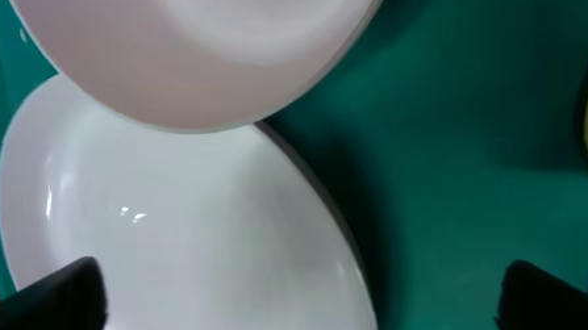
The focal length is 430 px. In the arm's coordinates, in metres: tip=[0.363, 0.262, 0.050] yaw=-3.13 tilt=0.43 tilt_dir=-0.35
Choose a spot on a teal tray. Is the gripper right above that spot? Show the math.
Teal tray: pixel (432, 132)
Where the gripper would land: (367, 188)
Offset right in the picture ≈ 0.019 m
Offset up in the picture ≈ 0.022 m
Picture right, in the arm's axes = (cos(yaw), sin(yaw)) = (cos(-3.13), sin(-3.13)) = (-1.000, -0.012)
Picture up, in the arm's axes = (-sin(yaw), cos(yaw)) = (0.012, -1.000)
Move = offset right × picture right + offset up × picture up = 0.019 × (-1.000, -0.012) + 0.022 × (0.012, -1.000) = (-0.019, -0.022) m
Goal = tip + move = (0.363, 0.262) + (-0.019, -0.022) = (0.344, 0.240) m
Distance to move = √((-0.019)² + (-0.022)²) = 0.029 m
Lined up (within 0.02 m)? 0.029 ≥ 0.02, so no
